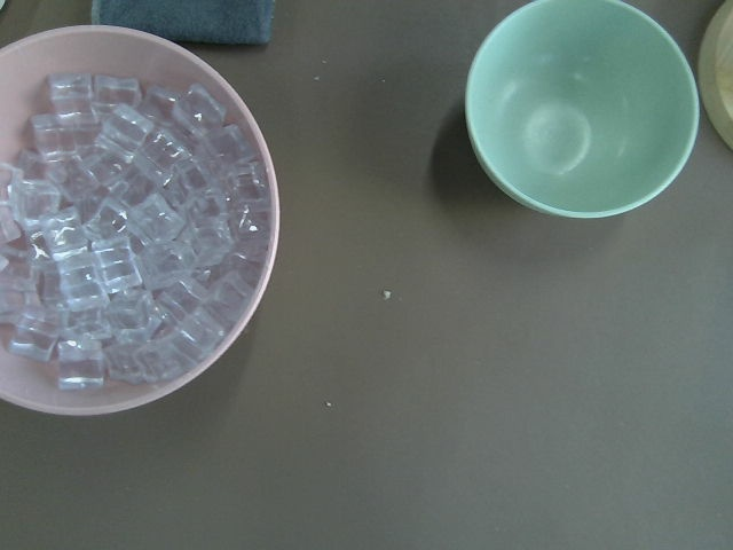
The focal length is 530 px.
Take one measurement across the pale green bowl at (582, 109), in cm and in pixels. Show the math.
Physical size ~ 13.5 cm
Edge pixels: (465, 109), (699, 109)
Size in the image = 699 - 465 = 234 px
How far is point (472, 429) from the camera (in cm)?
34.8
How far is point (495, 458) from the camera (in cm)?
34.6
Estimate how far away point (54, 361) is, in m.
0.298
